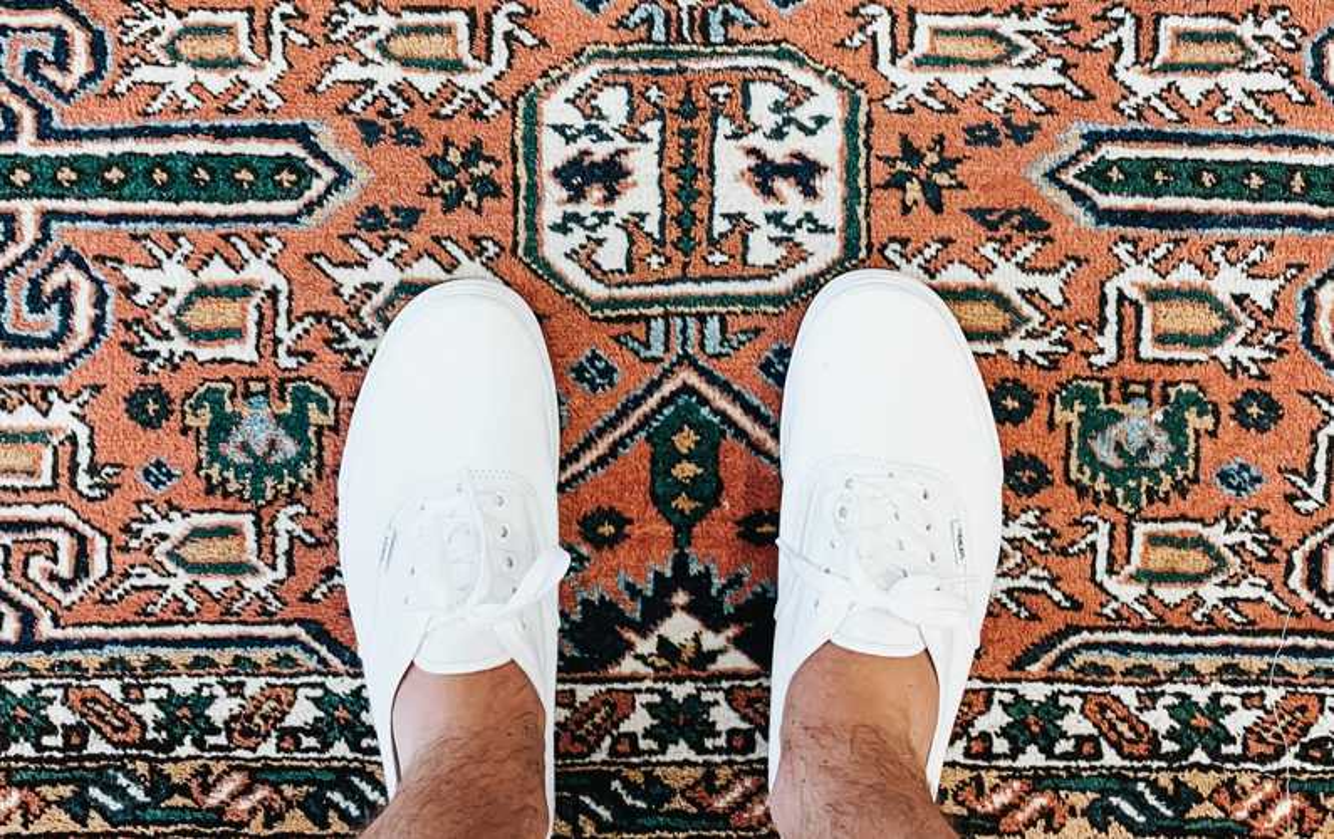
The real-world distance between the pair of white sneakers located at [500, 497] and the white sneaker located at [455, 502] is approximately 0.02 meters.
The range from the camera to the white sneaker located at [455, 502] is 0.81 meters.
In this image, the depth of the pair of white sneakers is roughly 0.82 meters.
